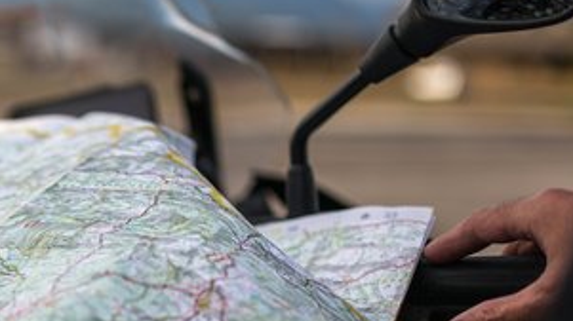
1. For a two-finger grasp, how wide is the handlebar grip near x=471, y=280? (in metres) Digits only.
0.03
2. Compare the depth of the clear windscreen near x=59, y=29 and the handlebar grip near x=471, y=280; which is closer to the camera?
handlebar grip
3. How far would I have to move to get from the clear windscreen near x=59, y=29 to the handlebar grip near x=471, y=280 in a straight line? (in metres) Digits only.
0.65
